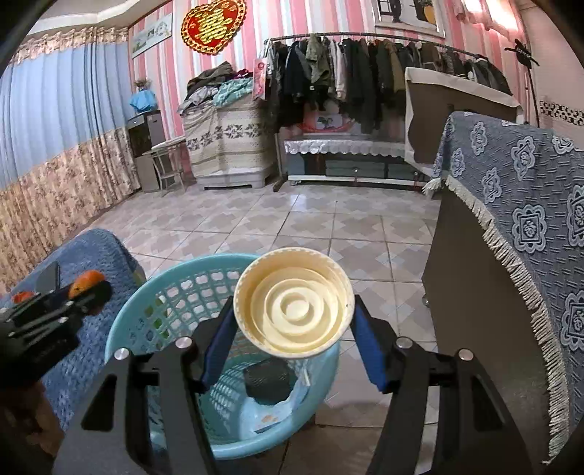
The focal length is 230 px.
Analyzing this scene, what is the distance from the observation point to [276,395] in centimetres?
30.6

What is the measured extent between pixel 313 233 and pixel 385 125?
1308mm

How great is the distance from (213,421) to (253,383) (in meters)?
0.111

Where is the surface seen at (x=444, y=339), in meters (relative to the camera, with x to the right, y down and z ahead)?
(0.464, 0.304, 0.524)

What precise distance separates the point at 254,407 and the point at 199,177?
2133mm

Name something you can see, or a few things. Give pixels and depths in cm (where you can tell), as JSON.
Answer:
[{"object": "cream-coloured round lid", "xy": [293, 317], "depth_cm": 11.0}, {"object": "fringed blue floral cloth", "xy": [525, 205]}]

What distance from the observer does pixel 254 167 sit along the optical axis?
188.4 cm

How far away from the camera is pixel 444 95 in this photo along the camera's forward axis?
1037 millimetres

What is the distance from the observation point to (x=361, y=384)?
0.548 meters

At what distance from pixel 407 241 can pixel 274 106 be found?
1302 mm

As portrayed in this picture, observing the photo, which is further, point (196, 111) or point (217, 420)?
point (196, 111)

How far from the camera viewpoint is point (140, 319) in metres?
0.227

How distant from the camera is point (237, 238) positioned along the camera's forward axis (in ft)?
4.260

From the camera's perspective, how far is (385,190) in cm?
176.3

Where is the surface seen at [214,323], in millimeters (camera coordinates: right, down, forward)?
(-34, 36, 89)

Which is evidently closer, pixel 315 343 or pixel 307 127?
pixel 315 343

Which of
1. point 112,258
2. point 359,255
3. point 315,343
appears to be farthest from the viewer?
point 359,255

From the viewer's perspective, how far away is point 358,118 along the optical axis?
4.823 feet
